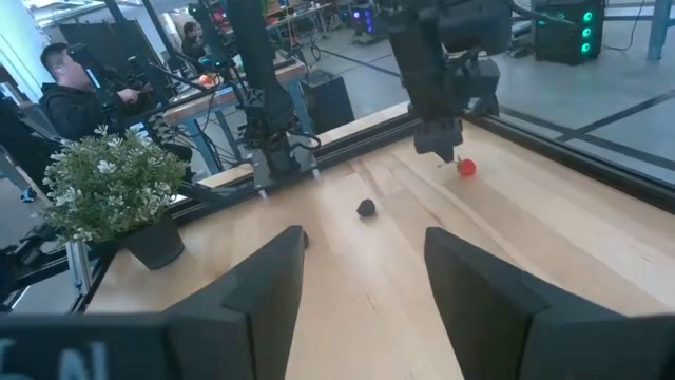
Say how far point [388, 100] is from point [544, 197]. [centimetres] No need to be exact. 286 cm
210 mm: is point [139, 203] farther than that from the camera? yes
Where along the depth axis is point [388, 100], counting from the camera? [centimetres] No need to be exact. 315 cm
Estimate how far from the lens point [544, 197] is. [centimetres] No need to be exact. 42 cm
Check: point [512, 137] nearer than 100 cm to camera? yes
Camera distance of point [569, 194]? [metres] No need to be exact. 0.41 m
